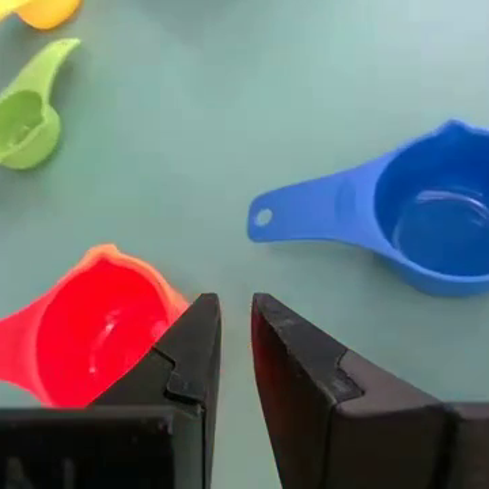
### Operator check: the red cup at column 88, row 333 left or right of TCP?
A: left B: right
A

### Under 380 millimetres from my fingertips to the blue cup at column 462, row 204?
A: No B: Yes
B

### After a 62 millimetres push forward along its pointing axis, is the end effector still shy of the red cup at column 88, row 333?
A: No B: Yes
B

